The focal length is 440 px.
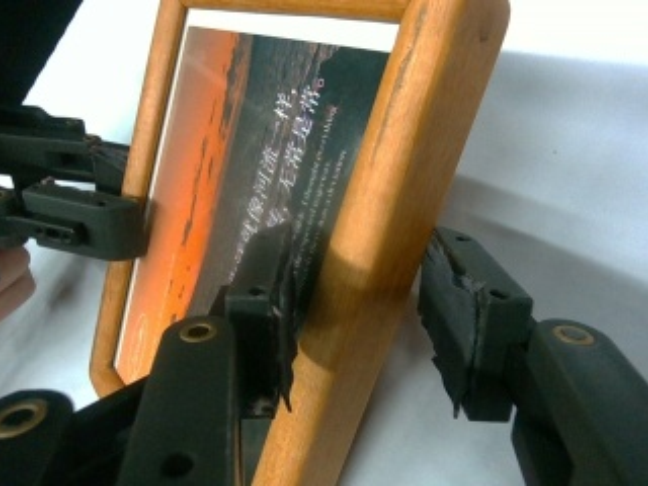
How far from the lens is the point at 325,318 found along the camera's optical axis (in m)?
0.09

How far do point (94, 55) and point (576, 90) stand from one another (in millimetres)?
381

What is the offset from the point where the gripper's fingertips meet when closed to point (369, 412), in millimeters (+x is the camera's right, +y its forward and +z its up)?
(8, 25, -46)

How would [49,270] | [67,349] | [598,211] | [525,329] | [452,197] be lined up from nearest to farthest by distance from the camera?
[525,329], [598,211], [452,197], [67,349], [49,270]

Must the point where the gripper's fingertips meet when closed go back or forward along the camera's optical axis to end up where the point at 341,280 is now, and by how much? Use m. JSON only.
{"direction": "back", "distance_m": 0.030}

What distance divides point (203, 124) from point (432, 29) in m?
0.09

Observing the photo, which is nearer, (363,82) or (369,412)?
(363,82)

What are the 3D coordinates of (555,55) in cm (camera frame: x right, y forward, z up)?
(7.4, 14.1, 6.0)

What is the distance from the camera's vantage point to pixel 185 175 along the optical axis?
150mm

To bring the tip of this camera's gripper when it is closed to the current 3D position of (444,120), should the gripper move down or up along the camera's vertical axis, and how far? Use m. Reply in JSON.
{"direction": "up", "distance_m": 0.028}

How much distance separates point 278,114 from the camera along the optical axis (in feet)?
0.33

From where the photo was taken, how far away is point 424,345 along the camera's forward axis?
0.14m

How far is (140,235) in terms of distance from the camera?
0.16 metres

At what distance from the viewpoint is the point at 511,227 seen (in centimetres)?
13.1

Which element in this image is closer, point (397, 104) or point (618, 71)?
point (397, 104)

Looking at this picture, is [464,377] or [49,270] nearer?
[464,377]

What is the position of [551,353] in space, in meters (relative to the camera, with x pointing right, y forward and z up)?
(0.033, 0.064, -0.016)

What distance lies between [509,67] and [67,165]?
0.608 feet

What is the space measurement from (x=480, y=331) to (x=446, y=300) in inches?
0.51

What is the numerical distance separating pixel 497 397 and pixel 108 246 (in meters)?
0.13

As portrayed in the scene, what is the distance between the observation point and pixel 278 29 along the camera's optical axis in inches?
4.02

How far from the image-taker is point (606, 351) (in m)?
0.06

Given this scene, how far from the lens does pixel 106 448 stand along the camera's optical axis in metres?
0.06

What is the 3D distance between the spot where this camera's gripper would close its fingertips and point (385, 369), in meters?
0.04

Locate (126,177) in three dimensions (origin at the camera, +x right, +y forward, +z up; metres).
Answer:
(-0.077, 0.169, 0.026)

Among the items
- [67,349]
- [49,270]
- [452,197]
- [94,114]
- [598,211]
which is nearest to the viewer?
[598,211]

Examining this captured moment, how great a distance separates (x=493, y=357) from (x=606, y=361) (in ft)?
0.05
